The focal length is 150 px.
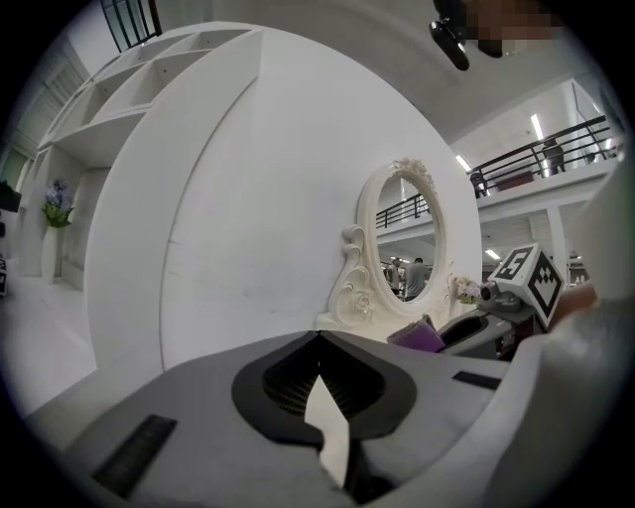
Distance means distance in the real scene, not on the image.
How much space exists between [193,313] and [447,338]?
1.882ft

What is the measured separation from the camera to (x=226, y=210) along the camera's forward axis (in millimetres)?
395

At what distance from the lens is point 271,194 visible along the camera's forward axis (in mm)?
440

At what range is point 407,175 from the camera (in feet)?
1.958

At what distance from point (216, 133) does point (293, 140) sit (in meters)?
0.285

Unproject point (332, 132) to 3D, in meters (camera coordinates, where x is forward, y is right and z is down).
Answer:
(0.523, 0.058, -0.515)

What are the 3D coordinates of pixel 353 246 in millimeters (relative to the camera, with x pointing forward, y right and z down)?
(458, 108, -27)

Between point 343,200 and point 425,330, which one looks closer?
point 425,330

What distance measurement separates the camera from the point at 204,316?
35.2 centimetres

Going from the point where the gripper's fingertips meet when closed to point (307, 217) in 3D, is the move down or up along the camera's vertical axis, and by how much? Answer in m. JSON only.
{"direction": "up", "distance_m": 0.173}

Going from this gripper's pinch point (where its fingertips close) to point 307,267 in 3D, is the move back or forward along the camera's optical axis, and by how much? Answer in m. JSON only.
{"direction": "forward", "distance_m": 0.349}

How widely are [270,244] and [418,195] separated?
74.9cm

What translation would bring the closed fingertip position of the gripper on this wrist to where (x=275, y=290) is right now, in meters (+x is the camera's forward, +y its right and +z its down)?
(0.314, -0.136, 0.050)

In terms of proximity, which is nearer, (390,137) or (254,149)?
(254,149)

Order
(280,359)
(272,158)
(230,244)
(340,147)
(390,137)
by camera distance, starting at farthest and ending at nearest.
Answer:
(390,137)
(340,147)
(272,158)
(230,244)
(280,359)

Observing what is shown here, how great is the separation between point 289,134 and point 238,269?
1.683ft

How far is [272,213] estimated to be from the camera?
0.438m

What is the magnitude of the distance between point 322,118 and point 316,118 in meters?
0.033

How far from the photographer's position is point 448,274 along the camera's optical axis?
0.617 m

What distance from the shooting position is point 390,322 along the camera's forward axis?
495mm

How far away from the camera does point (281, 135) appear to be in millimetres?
458

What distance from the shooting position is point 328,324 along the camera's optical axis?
1.388ft

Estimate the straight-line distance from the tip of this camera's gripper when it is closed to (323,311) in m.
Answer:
0.374

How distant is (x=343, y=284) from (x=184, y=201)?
55.8 cm

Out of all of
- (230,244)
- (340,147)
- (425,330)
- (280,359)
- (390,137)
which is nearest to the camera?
(280,359)

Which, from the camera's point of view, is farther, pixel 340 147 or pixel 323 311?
pixel 340 147

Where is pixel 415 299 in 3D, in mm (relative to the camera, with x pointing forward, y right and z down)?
(559, 408, 187)
